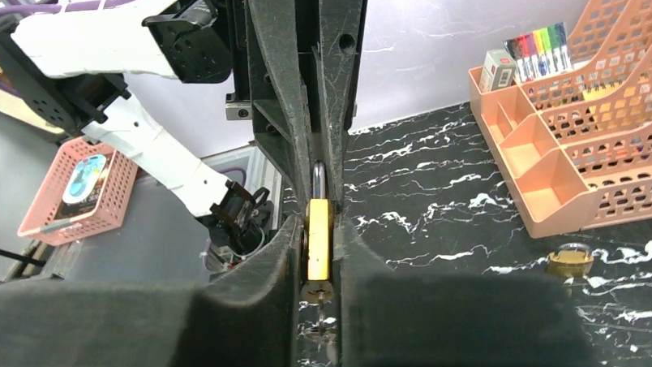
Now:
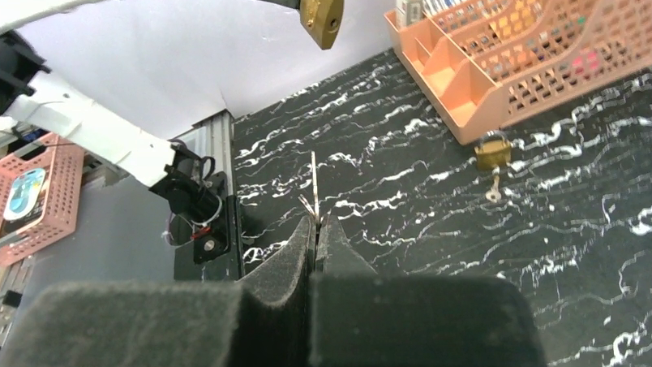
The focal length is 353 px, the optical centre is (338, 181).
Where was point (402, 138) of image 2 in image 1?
[465, 212]
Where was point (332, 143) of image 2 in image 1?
[388, 198]
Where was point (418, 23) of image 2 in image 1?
[505, 89]
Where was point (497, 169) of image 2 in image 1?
[571, 279]
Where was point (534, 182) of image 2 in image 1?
[614, 309]
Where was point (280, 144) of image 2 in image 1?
hidden
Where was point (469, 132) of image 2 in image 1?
[544, 228]
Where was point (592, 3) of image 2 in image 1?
out of view
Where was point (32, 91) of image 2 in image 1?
[104, 118]
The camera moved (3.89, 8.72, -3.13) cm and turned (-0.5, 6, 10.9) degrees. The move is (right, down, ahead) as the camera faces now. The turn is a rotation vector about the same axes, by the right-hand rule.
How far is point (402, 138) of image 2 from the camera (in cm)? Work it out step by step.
Match in image 1: (465, 212)
Lens distortion: small
Corrected for the turn = (465, 212) rotated by (0.5, -6, -10.9) degrees = (428, 188)
Shift in y = 188 - 138 = 50 px
Pixels from centre = 188 - 181 = 7 px
Depth = (focal length · move down - pixels from centre · move ahead) / shift = (353 · 8.72 - 7 · (-3.13)) / 50 = (3078.16 - (-21.91)) / 50 = 3100.07 / 50 = 62.0 cm
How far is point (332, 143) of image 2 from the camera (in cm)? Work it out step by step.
Match in image 1: (388, 198)
Lens distortion: small
Corrected for the turn = (388, 198) rotated by (0.5, -6, -10.9) degrees = (353, 189)
Shift in y = 189 - 143 = 46 px
Pixels from centre = 189 - 181 = 8 px
Depth = (focal length · move down - pixels from centre · move ahead) / shift = (353 · 8.72 - 8 · (-3.13)) / 46 = (3078.16 - (-25.04)) / 46 = 3103.2 / 46 = 67.5 cm
